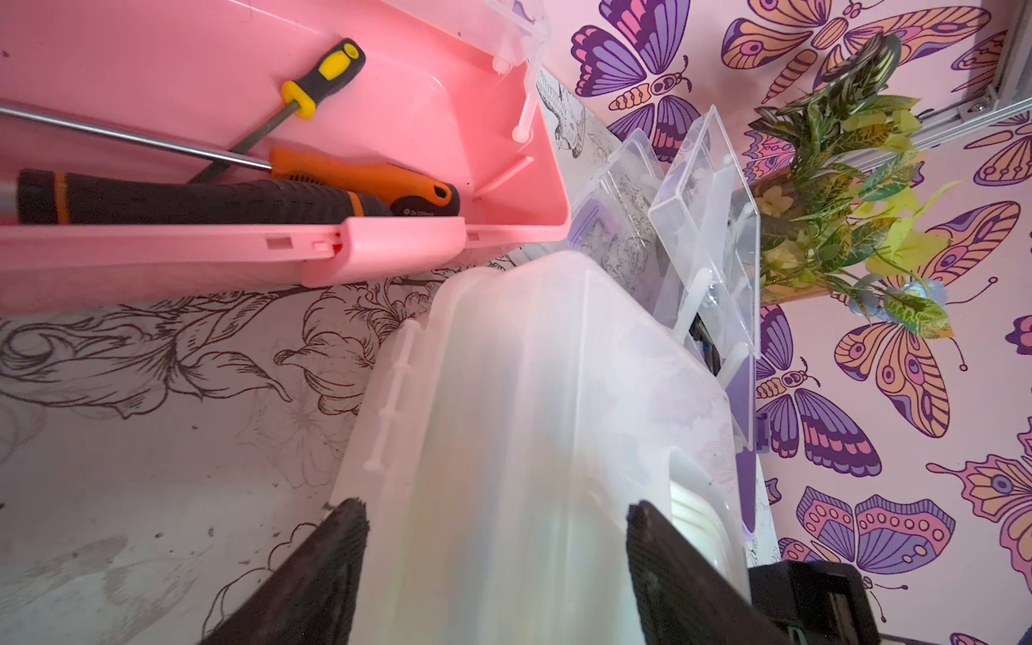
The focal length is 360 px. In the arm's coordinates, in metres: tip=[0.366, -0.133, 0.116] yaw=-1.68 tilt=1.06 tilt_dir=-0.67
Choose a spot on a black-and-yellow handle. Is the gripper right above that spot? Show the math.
Black-and-yellow handle: at (342, 63)
Going straight down, the gripper lands at: (340, 496)
Error right in the image ≈ -0.040 m
Error up in the image ≈ 0.206 m
Image right, in the arm's axes = (cos(yaw), sin(yaw)) = (cos(-1.68), sin(-1.68)) = (-0.109, -0.994)
Image up, in the arm's axes = (-sin(yaw), cos(yaw)) = (0.994, -0.109)
Move = error right · image right + error up · image up = -0.040 · (-0.109, -0.994) + 0.206 · (0.994, -0.109) = (0.209, 0.017) m
Target = tip + move = (0.366, -0.133) + (0.209, 0.017) = (0.575, -0.116) m
Length of the move = √(0.209² + 0.017²) = 0.210 m
Lined up (within 0.02 m)? 0.210 ≥ 0.02, so no
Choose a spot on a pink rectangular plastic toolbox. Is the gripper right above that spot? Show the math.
Pink rectangular plastic toolbox: at (173, 70)
Going straight down, the gripper lands at: (340, 496)
Error right in the image ≈ -0.099 m
Error up in the image ≈ 0.164 m
Image right, in the arm's axes = (cos(yaw), sin(yaw)) = (cos(-1.68), sin(-1.68)) = (-0.109, -0.994)
Image up, in the arm's axes = (-sin(yaw), cos(yaw)) = (0.994, -0.109)
Move = error right · image right + error up · image up = -0.099 · (-0.109, -0.994) + 0.164 · (0.994, -0.109) = (0.174, 0.081) m
Target = tip + move = (0.366, -0.133) + (0.174, 0.081) = (0.540, -0.052) m
Length of the move = √(0.174² + 0.081²) = 0.192 m
Lined up (within 0.02 m)? 0.192 ≥ 0.02, so no
